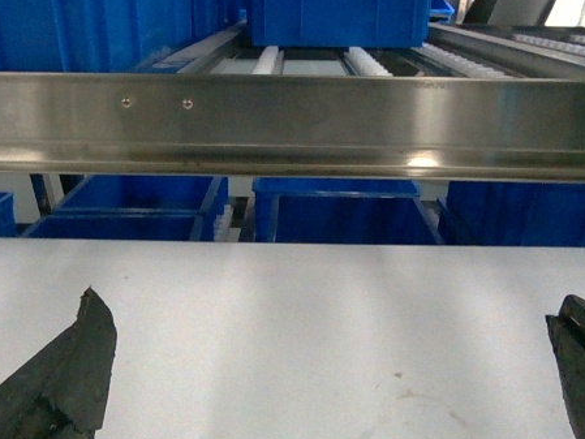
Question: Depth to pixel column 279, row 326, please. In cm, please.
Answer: roughly 46.5 centimetres

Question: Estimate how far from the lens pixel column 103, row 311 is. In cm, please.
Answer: roughly 9.9 centimetres

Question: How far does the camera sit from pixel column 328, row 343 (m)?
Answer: roughly 0.448 metres

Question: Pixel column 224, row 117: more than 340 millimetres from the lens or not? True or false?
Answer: true

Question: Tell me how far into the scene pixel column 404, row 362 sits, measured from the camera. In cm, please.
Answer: roughly 43.0 centimetres

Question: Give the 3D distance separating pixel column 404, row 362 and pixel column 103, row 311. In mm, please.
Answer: roughly 367 millimetres

